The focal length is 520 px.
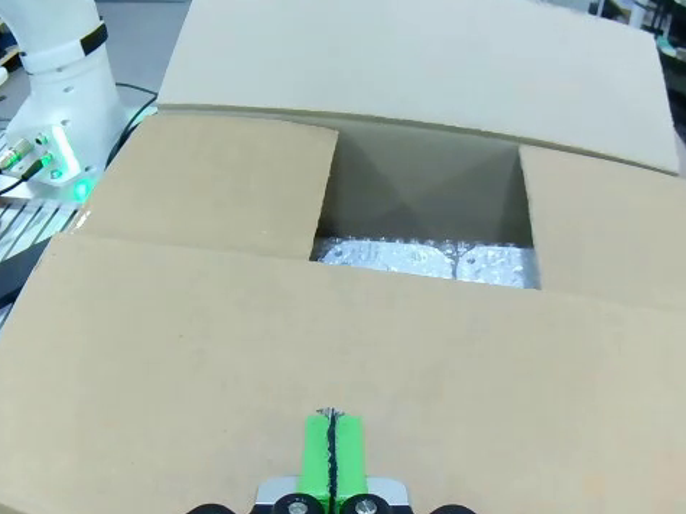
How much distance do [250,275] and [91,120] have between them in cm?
52.9

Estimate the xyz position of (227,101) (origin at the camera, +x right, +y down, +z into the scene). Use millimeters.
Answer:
(-69, -96, 308)

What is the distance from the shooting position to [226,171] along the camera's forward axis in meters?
0.27

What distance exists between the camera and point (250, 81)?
312mm

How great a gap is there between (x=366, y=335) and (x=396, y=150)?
0.16m

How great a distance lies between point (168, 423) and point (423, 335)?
0.316 feet

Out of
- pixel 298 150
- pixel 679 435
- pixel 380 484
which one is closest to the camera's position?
pixel 380 484

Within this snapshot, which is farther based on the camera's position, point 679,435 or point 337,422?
point 679,435

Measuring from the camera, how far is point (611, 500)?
14.5cm

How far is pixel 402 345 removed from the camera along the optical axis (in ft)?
0.61

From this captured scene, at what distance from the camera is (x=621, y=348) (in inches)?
7.38

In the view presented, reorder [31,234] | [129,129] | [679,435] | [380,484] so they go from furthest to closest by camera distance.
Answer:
[129,129] → [31,234] → [679,435] → [380,484]

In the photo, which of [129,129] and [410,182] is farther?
[129,129]

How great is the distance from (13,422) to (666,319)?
10.47 inches

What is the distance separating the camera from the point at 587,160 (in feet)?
0.95

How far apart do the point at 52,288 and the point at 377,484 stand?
0.16 m

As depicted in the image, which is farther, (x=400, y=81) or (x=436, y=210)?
(x=436, y=210)

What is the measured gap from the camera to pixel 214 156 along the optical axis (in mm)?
275

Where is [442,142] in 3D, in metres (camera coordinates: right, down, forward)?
(0.060, -0.069, 0.308)

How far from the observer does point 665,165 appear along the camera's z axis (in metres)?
0.29

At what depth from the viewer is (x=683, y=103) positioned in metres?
2.43

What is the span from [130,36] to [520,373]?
328.1 centimetres

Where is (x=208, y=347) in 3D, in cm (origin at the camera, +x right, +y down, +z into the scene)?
(-4.9, 3.2, 18.4)
